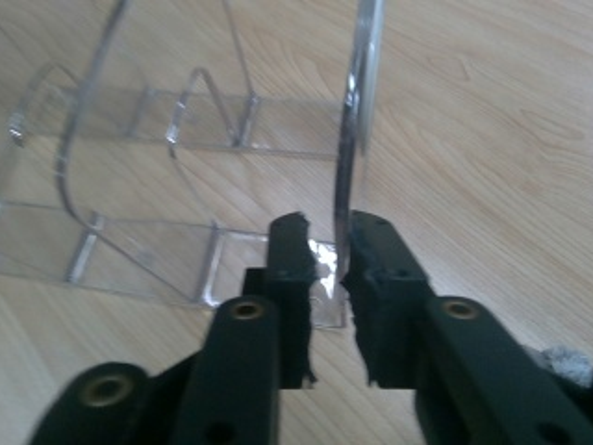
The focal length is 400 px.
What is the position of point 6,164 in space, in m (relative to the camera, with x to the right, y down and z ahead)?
(-0.201, -0.040, 0.275)

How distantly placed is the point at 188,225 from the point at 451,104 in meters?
0.18

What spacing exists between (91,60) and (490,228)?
299 mm

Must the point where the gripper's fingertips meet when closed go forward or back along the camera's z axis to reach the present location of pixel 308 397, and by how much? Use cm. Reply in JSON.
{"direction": "forward", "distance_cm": 7.9}

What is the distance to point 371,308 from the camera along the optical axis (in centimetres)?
8.0

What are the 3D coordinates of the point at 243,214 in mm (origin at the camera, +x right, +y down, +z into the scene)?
(-31, -5, 237)

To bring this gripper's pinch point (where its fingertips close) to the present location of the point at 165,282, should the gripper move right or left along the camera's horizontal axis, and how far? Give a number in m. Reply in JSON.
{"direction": "left", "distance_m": 0.081}

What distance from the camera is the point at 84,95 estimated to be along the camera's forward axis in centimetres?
29.1

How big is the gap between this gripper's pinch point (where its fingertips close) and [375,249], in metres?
0.03

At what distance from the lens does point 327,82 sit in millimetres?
270

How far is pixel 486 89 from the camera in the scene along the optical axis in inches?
9.97

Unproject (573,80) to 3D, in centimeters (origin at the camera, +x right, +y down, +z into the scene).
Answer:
(17.1, -8.8, 24.9)

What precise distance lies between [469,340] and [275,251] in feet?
0.14

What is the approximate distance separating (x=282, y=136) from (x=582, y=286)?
0.18 m

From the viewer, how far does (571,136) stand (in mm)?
233

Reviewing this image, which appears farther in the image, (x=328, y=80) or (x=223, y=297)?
(x=328, y=80)

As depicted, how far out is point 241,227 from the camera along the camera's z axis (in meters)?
0.23

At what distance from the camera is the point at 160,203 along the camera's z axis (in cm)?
24.7

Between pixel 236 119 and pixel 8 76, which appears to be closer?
pixel 236 119

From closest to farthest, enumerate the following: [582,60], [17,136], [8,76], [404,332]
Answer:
[404,332]
[582,60]
[17,136]
[8,76]

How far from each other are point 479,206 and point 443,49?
118 mm

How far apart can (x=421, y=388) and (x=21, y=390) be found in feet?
0.73

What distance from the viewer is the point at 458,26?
0.28 metres

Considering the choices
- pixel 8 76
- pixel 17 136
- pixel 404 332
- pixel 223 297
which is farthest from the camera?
pixel 8 76

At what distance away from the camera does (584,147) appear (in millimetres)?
229

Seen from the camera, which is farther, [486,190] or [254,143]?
[254,143]

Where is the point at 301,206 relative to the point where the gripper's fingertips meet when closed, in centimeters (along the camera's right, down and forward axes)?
(-0.5, -1.5, 12.2)
